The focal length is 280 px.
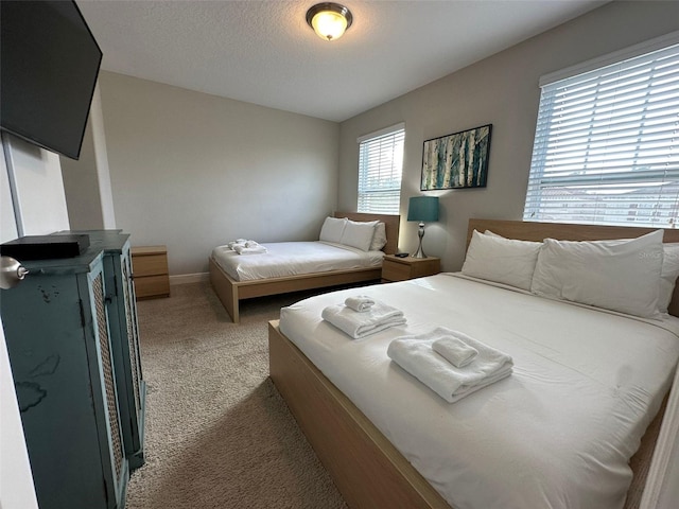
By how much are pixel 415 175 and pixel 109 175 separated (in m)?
3.61

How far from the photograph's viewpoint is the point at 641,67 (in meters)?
1.74

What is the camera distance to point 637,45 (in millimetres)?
1726

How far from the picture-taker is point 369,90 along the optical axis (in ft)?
11.0

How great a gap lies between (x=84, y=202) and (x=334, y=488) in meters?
3.30

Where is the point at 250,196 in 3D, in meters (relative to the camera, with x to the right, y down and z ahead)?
(-1.32, -0.86, 4.12)

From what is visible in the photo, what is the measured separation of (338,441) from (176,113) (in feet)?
13.2

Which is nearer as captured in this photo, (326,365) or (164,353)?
(326,365)

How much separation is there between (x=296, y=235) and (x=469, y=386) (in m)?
4.01

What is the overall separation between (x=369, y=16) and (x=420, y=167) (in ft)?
5.33

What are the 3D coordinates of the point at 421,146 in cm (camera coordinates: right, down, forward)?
(97, -126, 324)

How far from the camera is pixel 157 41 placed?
243 cm

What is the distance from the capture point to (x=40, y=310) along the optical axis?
0.76m

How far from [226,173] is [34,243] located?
11.1ft

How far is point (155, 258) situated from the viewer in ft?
10.5

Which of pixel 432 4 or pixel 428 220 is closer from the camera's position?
pixel 432 4

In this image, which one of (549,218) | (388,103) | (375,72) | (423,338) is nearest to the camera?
(423,338)

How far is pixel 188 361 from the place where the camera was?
2.04 meters

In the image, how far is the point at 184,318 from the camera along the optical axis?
2746 millimetres

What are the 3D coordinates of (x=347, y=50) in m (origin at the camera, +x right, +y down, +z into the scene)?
(0.07, -1.84, 2.48)

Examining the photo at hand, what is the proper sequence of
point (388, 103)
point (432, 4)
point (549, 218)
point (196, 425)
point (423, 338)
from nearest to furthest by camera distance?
1. point (423, 338)
2. point (196, 425)
3. point (432, 4)
4. point (549, 218)
5. point (388, 103)

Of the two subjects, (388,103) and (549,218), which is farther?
(388,103)

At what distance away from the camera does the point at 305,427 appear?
1.38m
